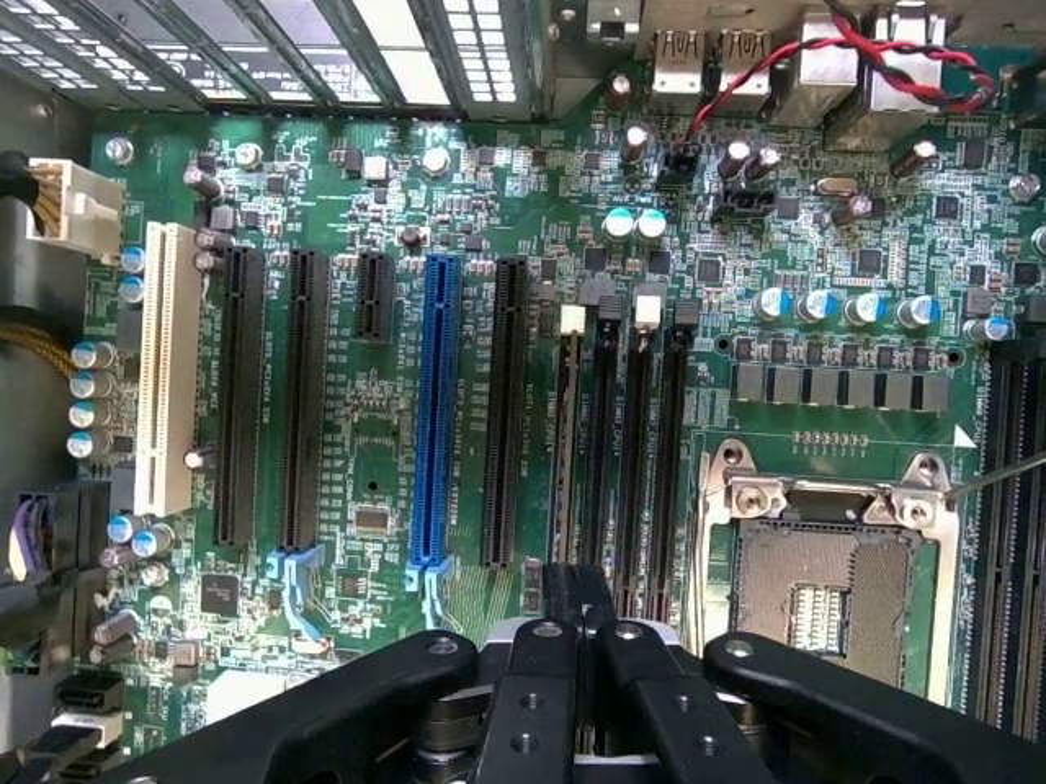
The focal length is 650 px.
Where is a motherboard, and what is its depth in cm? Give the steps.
Pixel: (466, 355)
Endpoints: (73, 437), (991, 390)
Span in pixels = √((991 - 73)² + (437 - 390)²) = 919 px
Real span ≈ 27.2 cm
Distance from the camera = focal length · real span / span in pixels = 650 · 27.2 / 919 = 19.2 cm
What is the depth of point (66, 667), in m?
0.20
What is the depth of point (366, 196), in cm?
19.6
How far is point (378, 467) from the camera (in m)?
0.20
